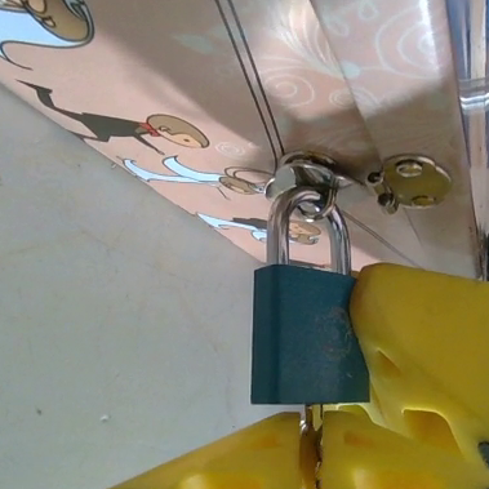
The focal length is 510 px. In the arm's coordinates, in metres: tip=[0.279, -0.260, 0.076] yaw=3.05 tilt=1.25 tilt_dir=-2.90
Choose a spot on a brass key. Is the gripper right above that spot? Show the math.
Brass key: at (310, 457)
Going straight down, the gripper lands at: (311, 438)
Error right in the picture ≈ -0.007 m
Error up in the picture ≈ 0.000 m
Picture right, in the arm's axes = (cos(yaw), sin(yaw)) = (cos(3.05), sin(3.05)) = (-0.996, 0.091)
Picture up, in the arm's axes = (-sin(yaw), cos(yaw)) = (-0.091, -0.996)
Move = error right × picture right + error up × picture up = -0.007 × (-0.996, 0.091) + 0.000 × (-0.091, -0.996) = (0.007, -0.001) m
New position = tip + move = (0.279, -0.260) + (0.007, -0.001) = (0.286, -0.261) m
Distance to move = √(0.007² + (-0.001)²) = 0.007 m
Lined up (within 0.02 m)? 0.007 < 0.02, so yes
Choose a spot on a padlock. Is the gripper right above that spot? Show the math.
Padlock: at (298, 334)
Going straight down, the gripper lands at: (311, 438)
Error right in the picture ≈ -0.001 m
Error up in the picture ≈ 0.020 m
Picture right, in the arm's axes = (cos(yaw), sin(yaw)) = (cos(3.05), sin(3.05)) = (-0.996, 0.091)
Picture up, in the arm's axes = (-sin(yaw), cos(yaw)) = (-0.091, -0.996)
Move = error right × picture right + error up × picture up = -0.001 × (-0.996, 0.091) + 0.020 × (-0.091, -0.996) = (-0.001, -0.020) m
New position = tip + move = (0.279, -0.260) + (-0.001, -0.020) = (0.278, -0.280) m
Distance to move = √((-0.001)² + (-0.020)²) = 0.02002 m
Lined up (within 0.02 m)? 0.02002 ≥ 0.02, so no
